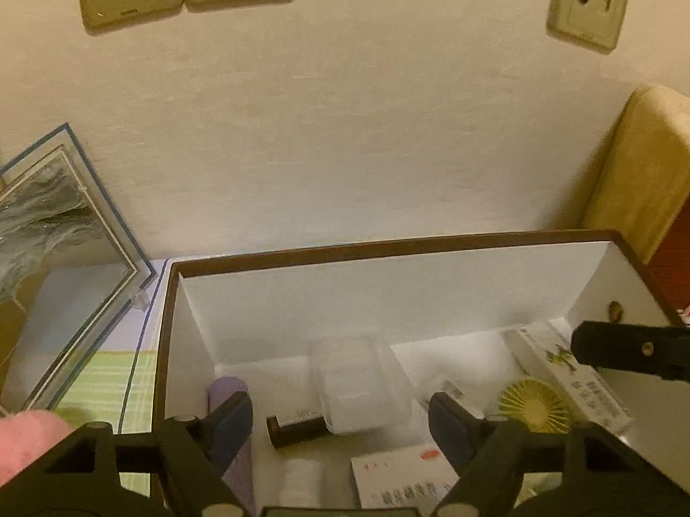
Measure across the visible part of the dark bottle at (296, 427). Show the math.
True size ≈ 3.9 cm
Opposite edges: (269, 435), (324, 420)
Apparent size = √((324 − 269)² + (435 − 420)²) = 57 px
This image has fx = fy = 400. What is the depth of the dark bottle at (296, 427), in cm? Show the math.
Depth = focal length × true size / apparent size = 400 × 3.9 / 57 = 27.4 cm
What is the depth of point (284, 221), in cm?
39.3
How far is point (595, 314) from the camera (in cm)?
31.8
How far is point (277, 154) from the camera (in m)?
0.34
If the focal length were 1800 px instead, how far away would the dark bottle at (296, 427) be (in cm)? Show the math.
Depth = focal length × true size / apparent size = 1800 × 3.9 / 57 = 123.2 cm
